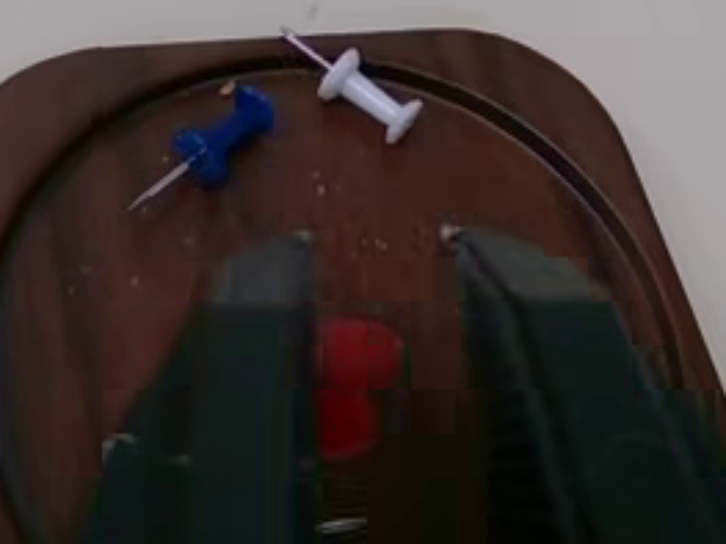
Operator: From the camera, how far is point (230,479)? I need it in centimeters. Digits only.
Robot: 6.5
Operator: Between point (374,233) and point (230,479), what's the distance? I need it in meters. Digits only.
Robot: 0.071
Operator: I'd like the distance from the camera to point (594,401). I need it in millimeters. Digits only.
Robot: 72
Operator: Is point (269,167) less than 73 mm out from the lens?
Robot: no
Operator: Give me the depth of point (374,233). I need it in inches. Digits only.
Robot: 5.2
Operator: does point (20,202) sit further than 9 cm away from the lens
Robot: yes
